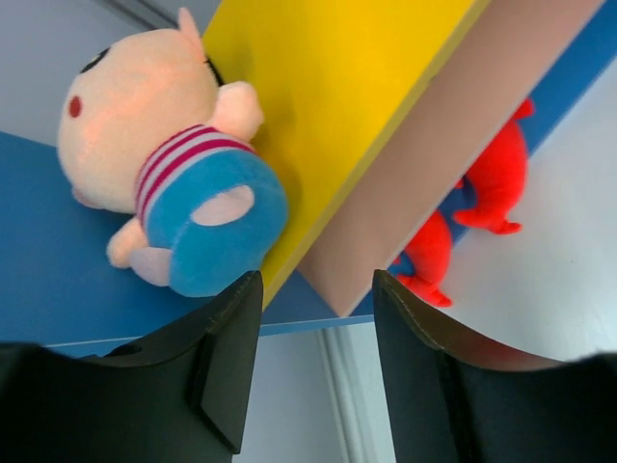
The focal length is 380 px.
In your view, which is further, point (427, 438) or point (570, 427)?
point (427, 438)

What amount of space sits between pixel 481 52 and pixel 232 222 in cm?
26.7

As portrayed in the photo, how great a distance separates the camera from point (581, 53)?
1.260 ft

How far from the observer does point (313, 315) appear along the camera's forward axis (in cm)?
32.6

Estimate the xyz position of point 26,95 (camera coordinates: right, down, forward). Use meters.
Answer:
(-0.259, -0.124, 0.336)

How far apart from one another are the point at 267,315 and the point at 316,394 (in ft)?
0.93

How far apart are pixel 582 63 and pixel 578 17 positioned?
0.438ft

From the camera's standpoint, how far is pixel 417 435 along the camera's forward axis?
8.3 cm

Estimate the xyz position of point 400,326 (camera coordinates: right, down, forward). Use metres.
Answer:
(0.023, 0.025, 0.099)

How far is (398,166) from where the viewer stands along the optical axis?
0.34 meters

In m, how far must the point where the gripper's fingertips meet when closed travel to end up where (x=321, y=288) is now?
0.22

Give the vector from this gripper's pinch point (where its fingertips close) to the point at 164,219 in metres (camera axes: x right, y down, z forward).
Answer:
(-0.072, -0.025, 0.029)

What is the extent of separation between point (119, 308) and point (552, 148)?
0.43 m

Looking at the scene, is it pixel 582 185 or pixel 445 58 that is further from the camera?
pixel 582 185

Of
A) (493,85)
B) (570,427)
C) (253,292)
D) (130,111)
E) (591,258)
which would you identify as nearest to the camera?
(570,427)

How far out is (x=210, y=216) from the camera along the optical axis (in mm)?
168

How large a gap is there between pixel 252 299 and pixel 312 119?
139 mm

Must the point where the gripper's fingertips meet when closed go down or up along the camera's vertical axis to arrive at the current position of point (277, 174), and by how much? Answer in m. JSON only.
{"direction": "up", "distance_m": 0.056}

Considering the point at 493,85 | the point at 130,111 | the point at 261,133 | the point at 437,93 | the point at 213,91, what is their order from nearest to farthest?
the point at 130,111
the point at 213,91
the point at 261,133
the point at 493,85
the point at 437,93

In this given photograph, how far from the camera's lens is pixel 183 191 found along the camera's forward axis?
17.7 centimetres

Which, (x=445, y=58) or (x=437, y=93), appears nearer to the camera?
(x=445, y=58)

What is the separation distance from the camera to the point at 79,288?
190mm

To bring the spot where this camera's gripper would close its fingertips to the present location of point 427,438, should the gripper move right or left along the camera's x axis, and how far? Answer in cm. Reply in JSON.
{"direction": "right", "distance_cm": 2.2}

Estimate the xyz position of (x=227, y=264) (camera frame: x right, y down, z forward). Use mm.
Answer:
(-43, 16, 190)

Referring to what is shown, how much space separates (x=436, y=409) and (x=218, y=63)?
29.2 cm

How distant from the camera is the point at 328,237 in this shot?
0.37 m

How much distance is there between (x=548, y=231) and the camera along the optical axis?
388 mm
